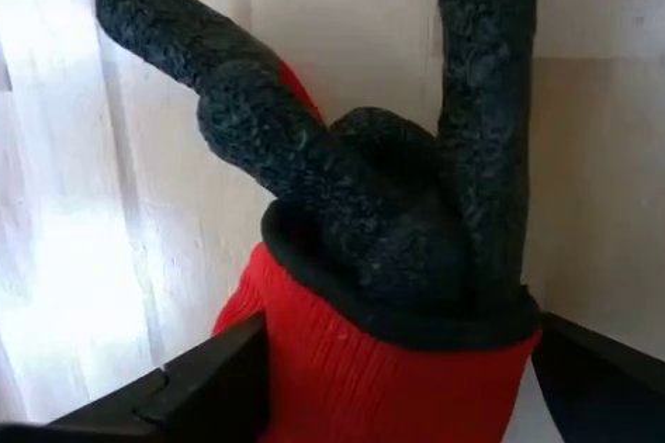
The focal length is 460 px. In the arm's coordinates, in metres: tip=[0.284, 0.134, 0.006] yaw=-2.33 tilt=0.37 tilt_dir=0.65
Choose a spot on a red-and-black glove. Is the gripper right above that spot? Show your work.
Red-and-black glove: at (377, 277)
Spot straight below the gripper: (408, 330)
Gap right in the image ≈ 0.002 m
Gap up in the image ≈ 0.024 m
Image right, in the arm's axes = (cos(yaw), sin(yaw)) = (cos(-2.33), sin(-2.33)) = (-0.688, -0.725)
Image up, in the arm's axes = (-sin(yaw), cos(yaw)) = (0.725, -0.688)
Move = gap right · image right + gap up · image up = 0.002 · (-0.688, -0.725) + 0.024 · (0.725, -0.688) = (0.016, -0.018) m
Goal = tip + move = (0.284, 0.134) + (0.016, -0.018) = (0.300, 0.116) m
Length of the move = √(0.016² + (-0.018)²) = 0.024 m
Lined up (within 0.02 m)? 0.024 ≥ 0.02, so no
